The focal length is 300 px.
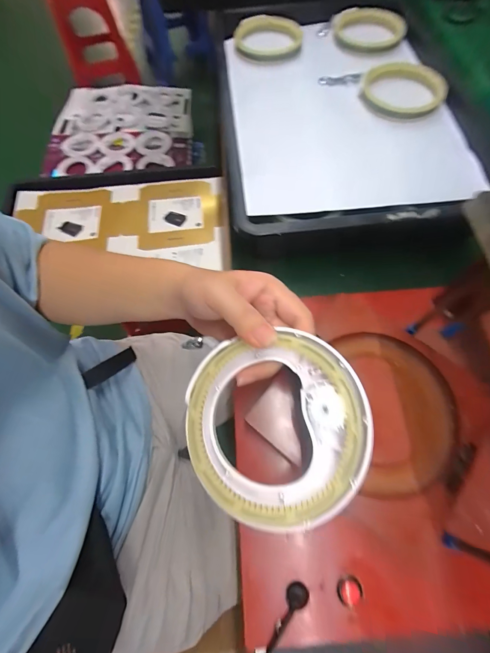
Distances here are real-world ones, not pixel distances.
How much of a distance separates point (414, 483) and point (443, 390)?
0.082 meters

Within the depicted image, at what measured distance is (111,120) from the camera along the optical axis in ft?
4.145

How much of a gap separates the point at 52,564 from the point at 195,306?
282 millimetres

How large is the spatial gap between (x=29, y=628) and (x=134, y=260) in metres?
0.339

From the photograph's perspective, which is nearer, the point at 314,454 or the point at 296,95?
the point at 314,454

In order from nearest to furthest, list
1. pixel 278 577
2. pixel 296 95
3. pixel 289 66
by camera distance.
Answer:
pixel 278 577, pixel 289 66, pixel 296 95

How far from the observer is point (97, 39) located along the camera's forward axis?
1.570 meters

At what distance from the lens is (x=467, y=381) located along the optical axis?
263 millimetres

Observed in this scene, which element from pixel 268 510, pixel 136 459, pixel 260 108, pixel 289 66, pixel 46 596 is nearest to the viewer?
pixel 268 510

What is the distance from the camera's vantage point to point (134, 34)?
5.576 feet

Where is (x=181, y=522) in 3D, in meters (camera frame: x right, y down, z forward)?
(-0.090, 0.277, 0.453)

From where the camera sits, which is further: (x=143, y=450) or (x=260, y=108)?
(x=260, y=108)

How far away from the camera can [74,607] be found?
1.015 feet

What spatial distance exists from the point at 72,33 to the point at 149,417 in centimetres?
222.0

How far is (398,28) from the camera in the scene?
499 mm

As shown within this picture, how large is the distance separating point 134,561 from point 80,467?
14.2cm

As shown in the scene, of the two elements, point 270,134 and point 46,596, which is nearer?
point 46,596

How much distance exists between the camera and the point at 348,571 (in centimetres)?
24.2

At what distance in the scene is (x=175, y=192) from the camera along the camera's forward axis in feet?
2.518

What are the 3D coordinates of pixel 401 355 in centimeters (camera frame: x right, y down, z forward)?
(14.5, 2.6, 27.7)

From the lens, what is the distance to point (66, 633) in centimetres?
30.3

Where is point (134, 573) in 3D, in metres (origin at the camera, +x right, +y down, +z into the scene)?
(-0.135, 0.301, 0.397)

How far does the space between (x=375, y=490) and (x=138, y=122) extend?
1.525 m
